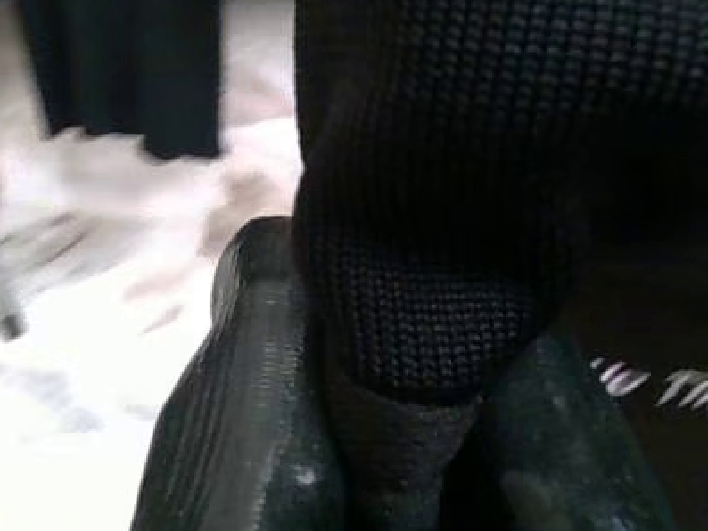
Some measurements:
What is the depth value of pixel (141, 284)?
Answer: 107.4 centimetres
What's the camera's distance to pixel (537, 198)?
Answer: 5.4 centimetres
checking depth order, pixel (134, 326) or pixel (411, 530) nearer the camera?
Answer: Pixel (411, 530)
Say the depth of pixel (16, 400).
Answer: 91.5 centimetres
Range to pixel (302, 227)?
Answer: 5.8 centimetres
Estimate the distance between the camera and pixel (316, 442).
Answer: 5.8 centimetres
